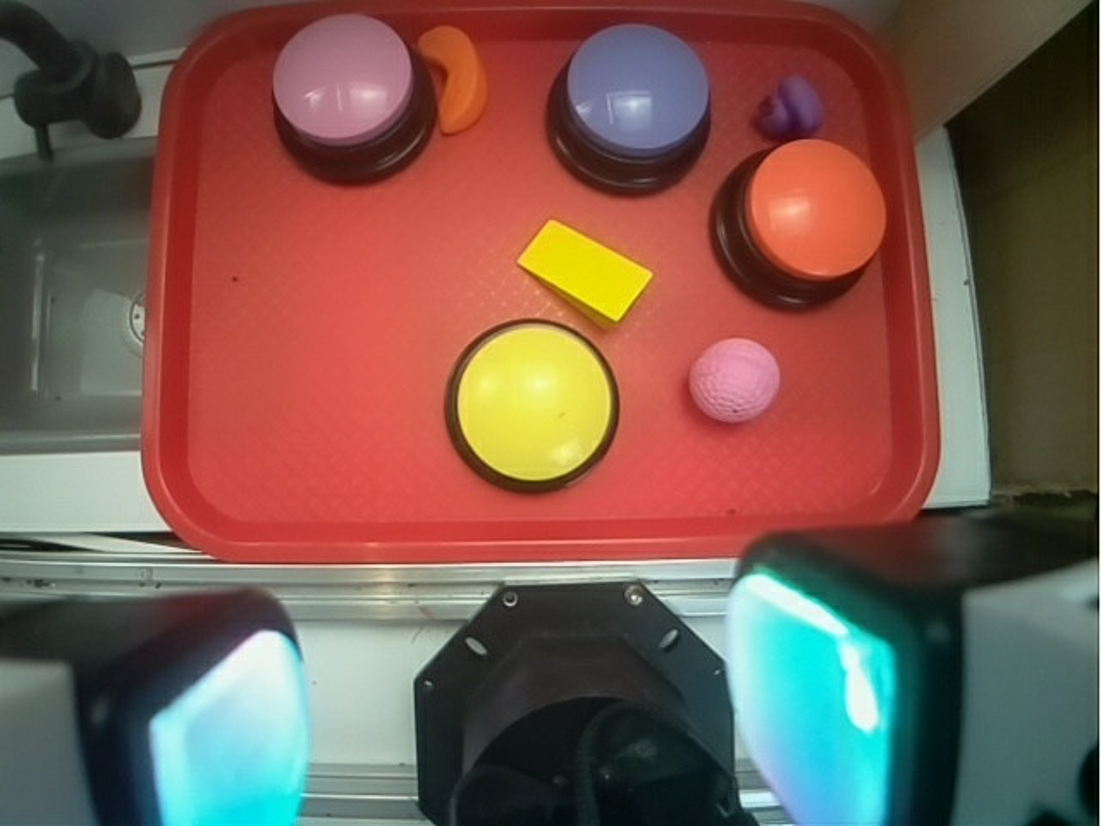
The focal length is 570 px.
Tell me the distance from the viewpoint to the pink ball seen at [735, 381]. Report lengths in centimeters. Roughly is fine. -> 25 cm
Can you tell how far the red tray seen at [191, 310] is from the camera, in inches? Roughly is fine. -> 12 in
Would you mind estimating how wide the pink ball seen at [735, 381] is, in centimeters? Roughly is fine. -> 4 cm
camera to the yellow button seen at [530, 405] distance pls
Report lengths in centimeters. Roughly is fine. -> 26 cm
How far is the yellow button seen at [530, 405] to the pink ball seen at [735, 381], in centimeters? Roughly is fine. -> 9 cm
